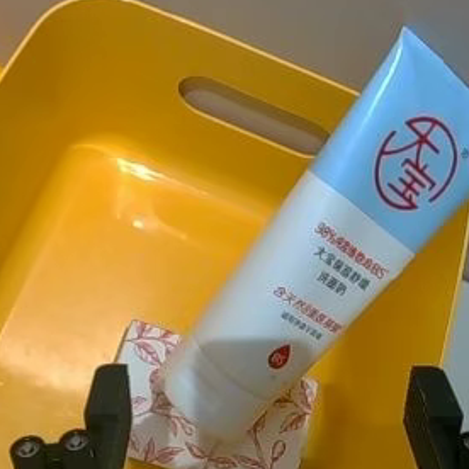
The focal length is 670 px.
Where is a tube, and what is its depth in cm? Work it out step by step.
Location: (345, 272)
Opposite edges: (281, 209), (375, 296)
Span in the image = √((375 − 281)² + (296 − 209)²) = 128 px
True span ≈ 4.6 cm
Distance = focal length × true span / span in the image = 670 × 4.6 / 128 = 24.1 cm
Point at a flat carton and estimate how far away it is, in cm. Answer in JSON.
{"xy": [218, 432], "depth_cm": 28.7}
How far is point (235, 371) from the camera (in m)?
0.263
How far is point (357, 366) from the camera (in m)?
0.342
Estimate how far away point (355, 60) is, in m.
0.278
